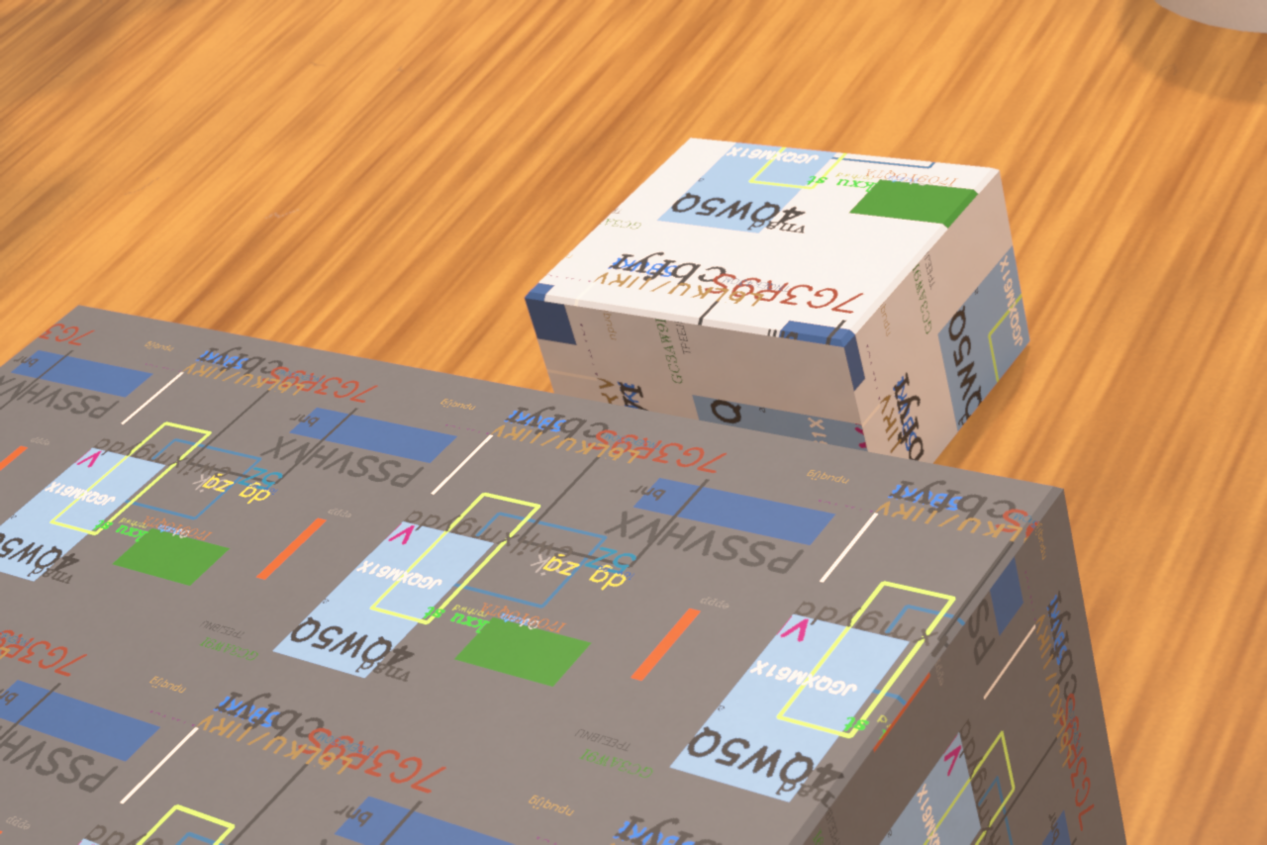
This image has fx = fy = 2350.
Question: So how far away from us is the box near (793, 297) in this picture? Use cm. A rough figure will do. Tell me briefly.
Answer: That's 37 cm.

Question: So how far is pixel (263, 142) from pixel (315, 25)? Use cm. A rough figure will do. Tell me briefly.
Answer: It's about 6 cm.

Question: When you look at this photo, can you tell me which of the two, pixel (820, 564) or pixel (263, 142), is positioned farther away from the camera that took it? Tell me briefly.
Answer: Pixel (263, 142) is the more distant one.

Question: Let me know the depth of pixel (171, 681). Use cm. A rough figure will do. Tell me briefly.
Answer: Close to 28 cm.

Question: Need the farther of pixel (48, 86) and pixel (952, 639) from the camera. Tell me briefly.
Answer: Pixel (48, 86) is farther.

Question: Give me the depth of pixel (315, 25). Use cm. A rough figure will do. Tell me briefly.
Answer: 60 cm from the camera.

Question: What is the true 3D distance from pixel (171, 681) to the box near (793, 297)? Use cm. A rough figure will do. Tell me briefly.
Answer: 13 cm or so.

Question: How far away from the viewer does pixel (288, 681) sit? Use cm. A rough figure will do. Tell me briefly.
Answer: The camera is 27 cm from pixel (288, 681).

